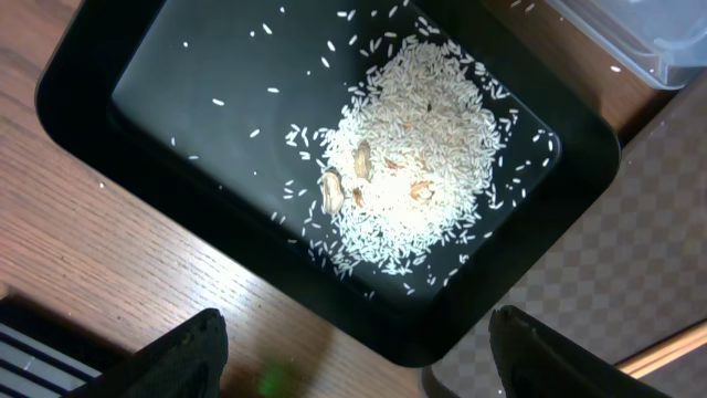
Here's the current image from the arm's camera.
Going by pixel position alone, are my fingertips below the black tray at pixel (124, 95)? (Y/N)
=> Y
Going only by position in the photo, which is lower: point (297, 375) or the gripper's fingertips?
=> Point (297, 375)
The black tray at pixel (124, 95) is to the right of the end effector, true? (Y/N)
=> N
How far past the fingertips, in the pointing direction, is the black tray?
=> 14.9 centimeters
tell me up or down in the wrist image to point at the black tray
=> Up
